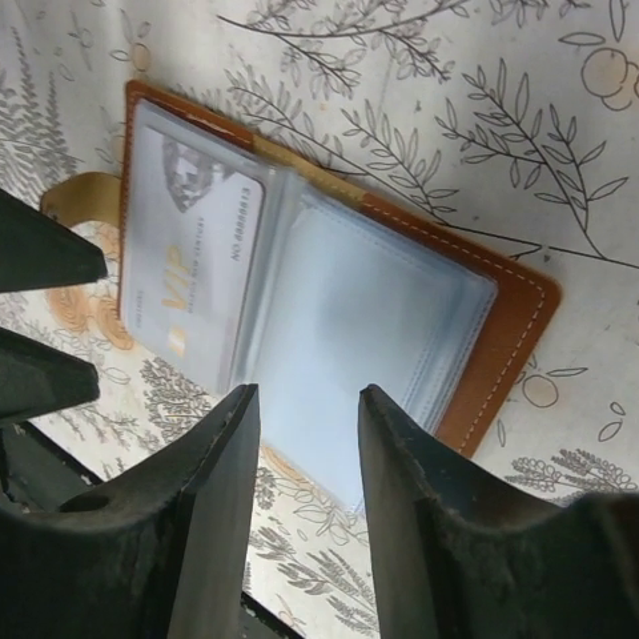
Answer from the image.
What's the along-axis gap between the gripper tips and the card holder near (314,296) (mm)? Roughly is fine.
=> 35 mm more.
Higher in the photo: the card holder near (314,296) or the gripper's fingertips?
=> In the photo, the card holder near (314,296) appears higher than the gripper's fingertips.
